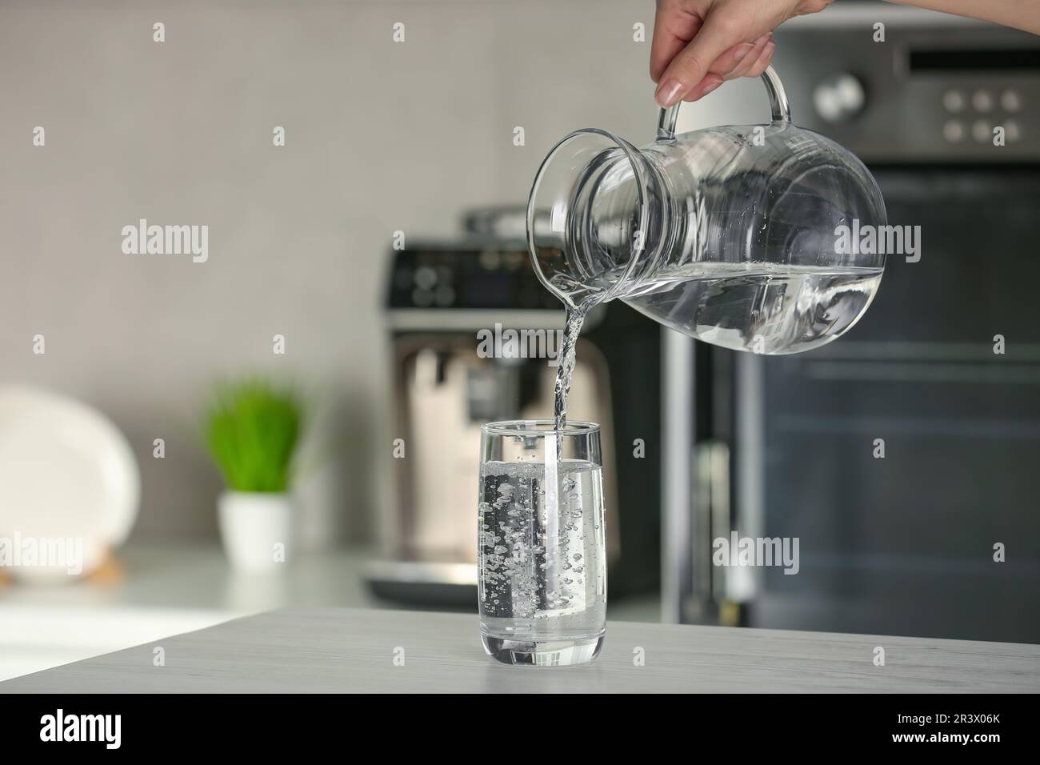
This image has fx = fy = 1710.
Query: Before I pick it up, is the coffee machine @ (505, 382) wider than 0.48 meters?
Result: no
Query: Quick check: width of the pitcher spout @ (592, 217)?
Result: My estimate is 0.095 meters.
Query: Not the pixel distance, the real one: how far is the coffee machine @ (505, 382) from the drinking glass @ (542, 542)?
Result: They're about 0.900 meters apart.
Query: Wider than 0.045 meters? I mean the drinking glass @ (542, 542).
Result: yes
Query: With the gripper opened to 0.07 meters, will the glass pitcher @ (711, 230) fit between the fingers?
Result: no
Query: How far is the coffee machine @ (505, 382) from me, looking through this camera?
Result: Roughly 1.771 meters from the viewpoint.
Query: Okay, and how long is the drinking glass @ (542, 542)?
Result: Around 0.125 meters, longest side.
